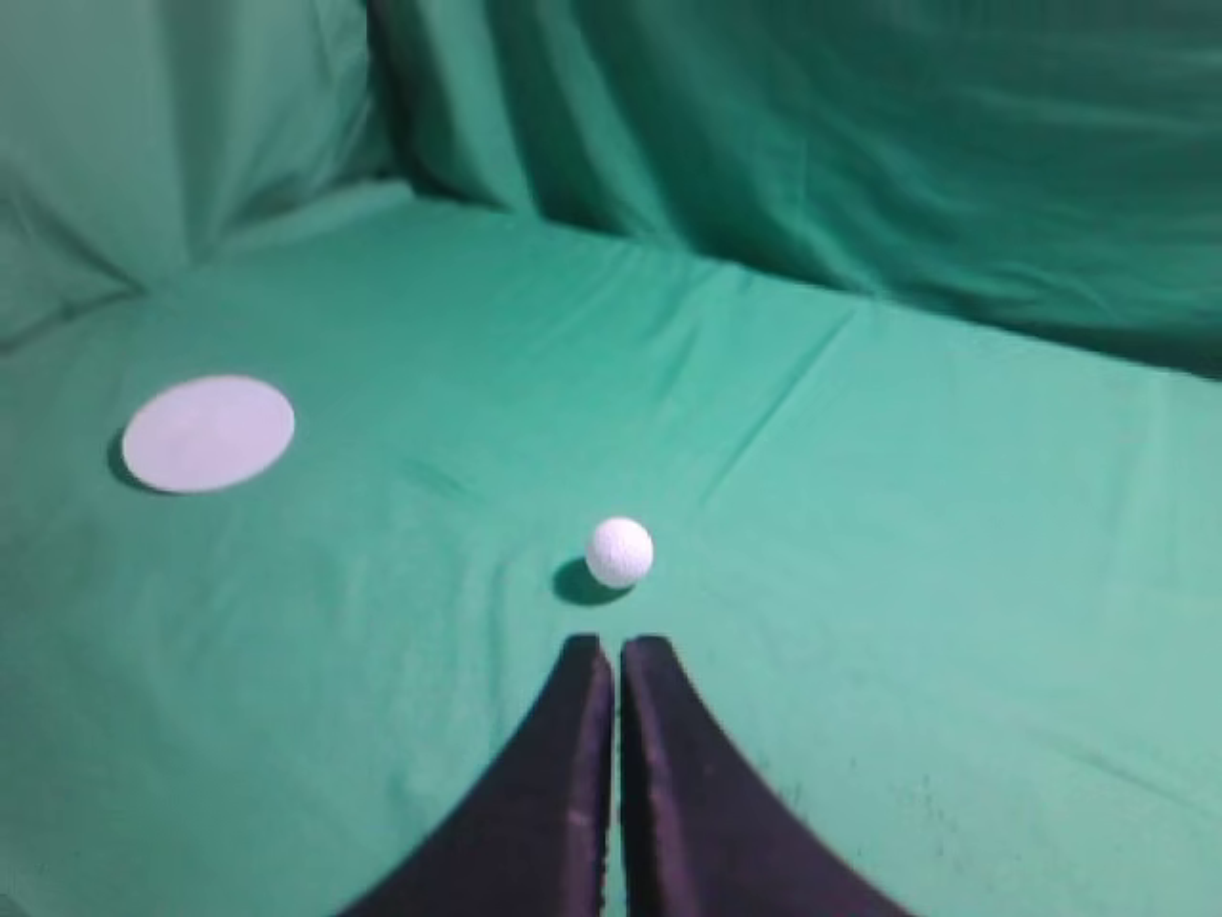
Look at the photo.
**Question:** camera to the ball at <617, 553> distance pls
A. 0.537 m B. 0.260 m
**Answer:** A

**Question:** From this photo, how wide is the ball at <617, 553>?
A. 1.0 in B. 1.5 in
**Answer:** B

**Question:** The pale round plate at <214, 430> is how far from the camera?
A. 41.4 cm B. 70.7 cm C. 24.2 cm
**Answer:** B

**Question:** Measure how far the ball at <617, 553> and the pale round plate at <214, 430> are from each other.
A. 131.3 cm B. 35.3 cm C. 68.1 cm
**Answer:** B

